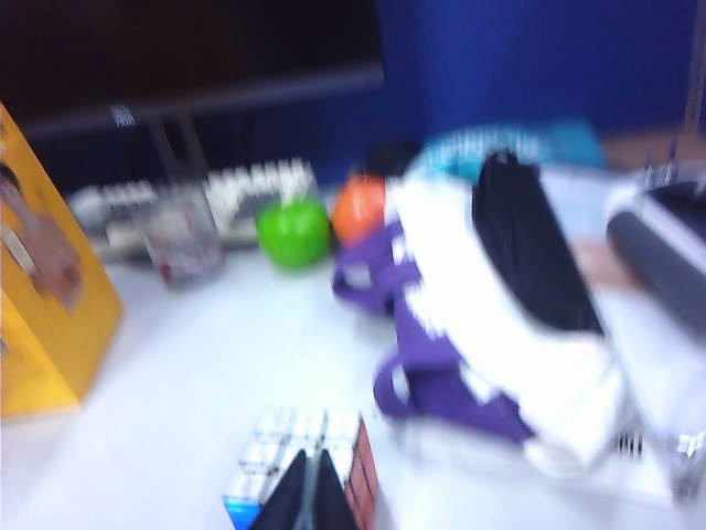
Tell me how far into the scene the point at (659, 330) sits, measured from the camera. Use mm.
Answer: I'd estimate 299 millimetres.
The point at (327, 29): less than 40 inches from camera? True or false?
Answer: True.
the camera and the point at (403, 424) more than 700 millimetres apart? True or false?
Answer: False.
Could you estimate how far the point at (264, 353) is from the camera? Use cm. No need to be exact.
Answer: About 43 centimetres from the camera.
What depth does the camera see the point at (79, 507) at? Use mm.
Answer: Depth: 318 millimetres.
